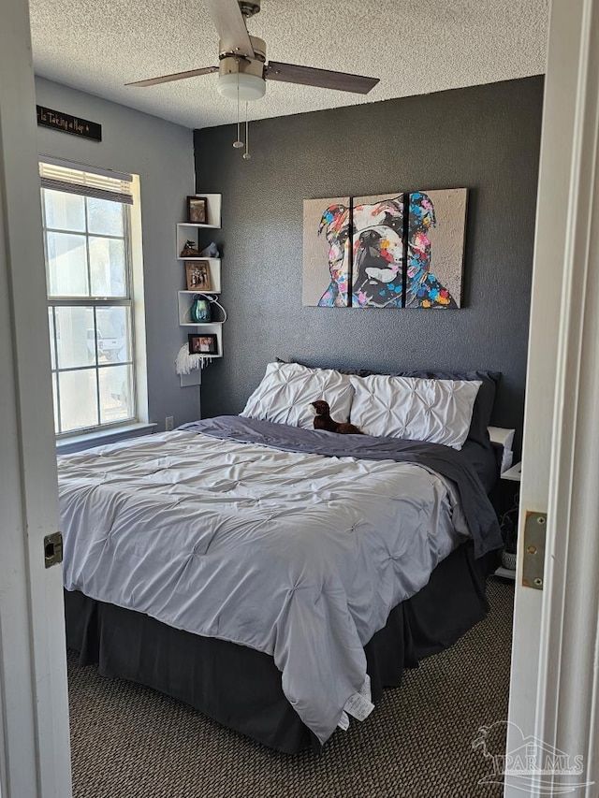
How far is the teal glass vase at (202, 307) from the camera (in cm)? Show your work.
Opposite edges: (200, 294), (200, 323)
Real size ≈ 21.0 cm
Size in pixels = 323 - 294 = 29 px
Focal length ≈ 640 px
Depth = focal length · real size / size in pixels = 640 · 21.0 / 29 = 463.4 cm
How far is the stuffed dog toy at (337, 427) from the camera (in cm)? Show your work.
Opposite edges: (313, 423), (362, 432)
Real size ≈ 28.4 cm
Size in pixels = √((362 - 313)² + (432 - 423)²) = 50 px
Depth = focal length · real size / size in pixels = 640 · 28.4 / 50 = 363.5 cm
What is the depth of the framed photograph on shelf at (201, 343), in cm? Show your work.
Opposite edges: (188, 344), (218, 344)
Real size ≈ 21.9 cm
Size in pixels = 218 - 188 = 30 px
Depth = focal length · real size / size in pixels = 640 · 21.9 / 30 = 467.2 cm
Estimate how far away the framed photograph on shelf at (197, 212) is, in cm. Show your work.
Opposite edges: (197, 196), (197, 224)
Real size ≈ 20.3 cm
Size in pixels = 224 - 196 = 28 px
Depth = focal length · real size / size in pixels = 640 · 20.3 / 28 = 464.0 cm
